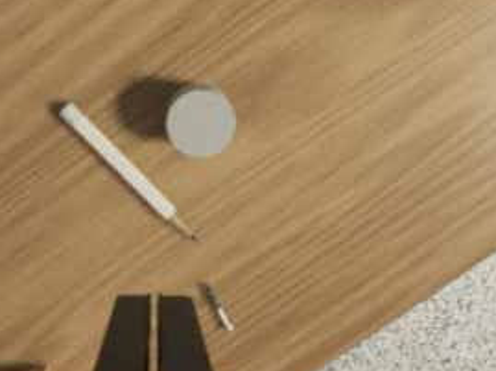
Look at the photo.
Q1. Does the cylinder sit on the left-hand side of the gripper in this picture? Reply YES or NO.
A1. NO.

Q2. distance from fingertips to the pencil? (in mm) Leave out the unit.
A2. 202

Q3. Tell me whether the bolt sits left of the fingers. Reply YES or NO.
A3. NO.

Q4. Forward gap along the gripper's pointing direction between gripper tips and the cylinder? (in mm) Leave out the unit.
A4. 183

Q5. The bolt - up or down from the tool axis in the wrist image?
A5. down

